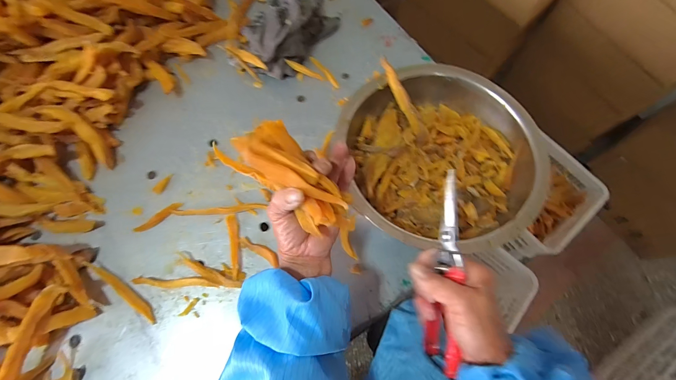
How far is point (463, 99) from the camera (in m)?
0.41
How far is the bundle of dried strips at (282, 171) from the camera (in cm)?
30.0
